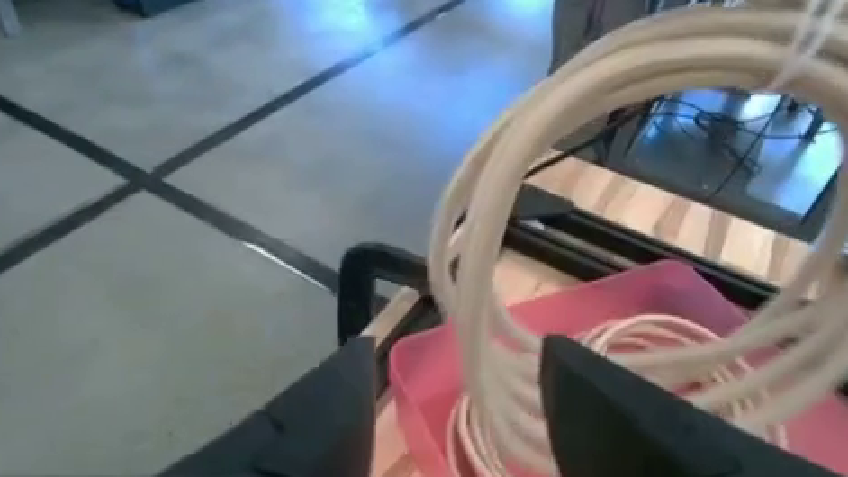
### camera to the pink tray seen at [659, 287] distance pls
Reply in plain English.
That's 45.2 centimetres.

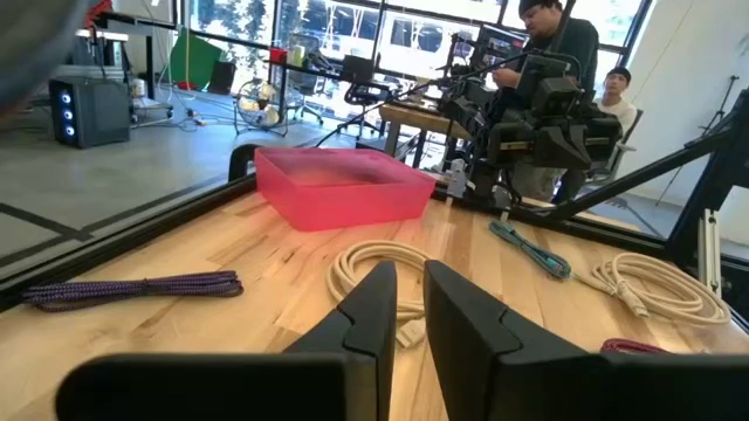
### camera to the pink bin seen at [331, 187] distance pls
Reply in plain English.
That's 49.3 centimetres.

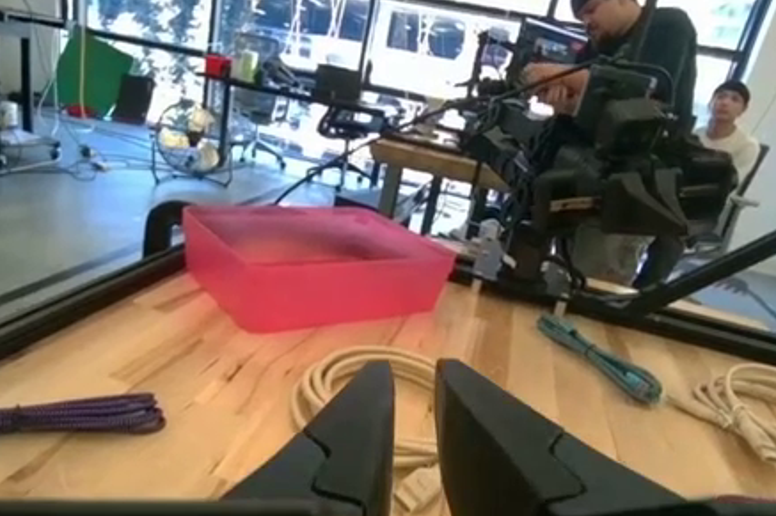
### camera to the pink bin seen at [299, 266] distance pls
Reply in plain English.
That's 49.8 centimetres.

